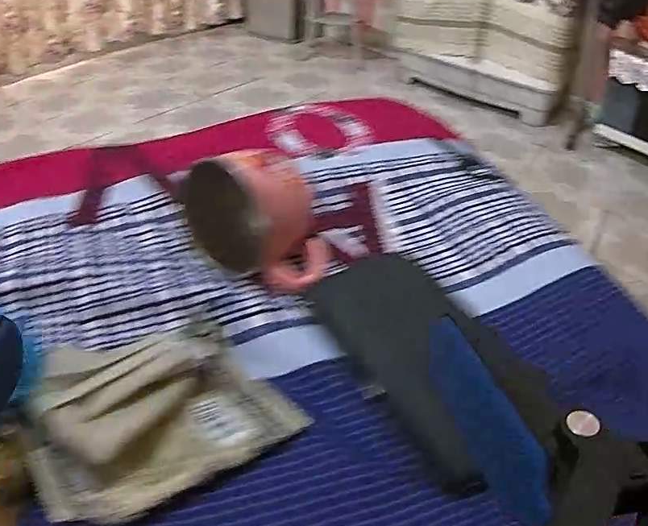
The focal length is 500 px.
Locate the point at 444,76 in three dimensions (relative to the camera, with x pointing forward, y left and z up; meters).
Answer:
(1.975, -0.537, 0.763)

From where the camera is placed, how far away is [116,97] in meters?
1.819

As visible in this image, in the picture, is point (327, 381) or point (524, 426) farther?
point (327, 381)

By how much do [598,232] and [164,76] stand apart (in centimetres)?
185.1

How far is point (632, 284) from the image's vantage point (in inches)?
44.78

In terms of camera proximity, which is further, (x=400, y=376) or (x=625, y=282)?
(x=625, y=282)

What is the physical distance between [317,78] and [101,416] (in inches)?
82.08

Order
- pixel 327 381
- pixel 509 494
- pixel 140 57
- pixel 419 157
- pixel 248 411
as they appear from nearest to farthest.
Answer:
pixel 509 494 < pixel 248 411 < pixel 327 381 < pixel 419 157 < pixel 140 57

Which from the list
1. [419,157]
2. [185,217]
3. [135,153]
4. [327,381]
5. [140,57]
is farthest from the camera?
[140,57]

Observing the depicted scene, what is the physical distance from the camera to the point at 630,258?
48.07 inches

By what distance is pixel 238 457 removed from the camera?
0.218 m

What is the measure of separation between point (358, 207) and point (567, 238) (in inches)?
6.93

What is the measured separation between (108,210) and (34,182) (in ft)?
0.258

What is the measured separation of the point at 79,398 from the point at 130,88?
2.016m

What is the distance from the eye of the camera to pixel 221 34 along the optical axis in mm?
2630

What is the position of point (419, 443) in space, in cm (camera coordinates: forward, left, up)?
(23.3, -5.0, -9.0)

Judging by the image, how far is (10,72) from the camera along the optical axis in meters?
1.885

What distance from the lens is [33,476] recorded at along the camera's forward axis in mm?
187

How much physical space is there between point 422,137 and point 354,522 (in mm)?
359

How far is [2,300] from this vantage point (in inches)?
10.61

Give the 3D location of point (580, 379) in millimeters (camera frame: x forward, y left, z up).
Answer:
(272, -160, -76)

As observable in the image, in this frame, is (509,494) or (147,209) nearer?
(509,494)

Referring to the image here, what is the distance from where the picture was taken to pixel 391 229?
1.228 ft
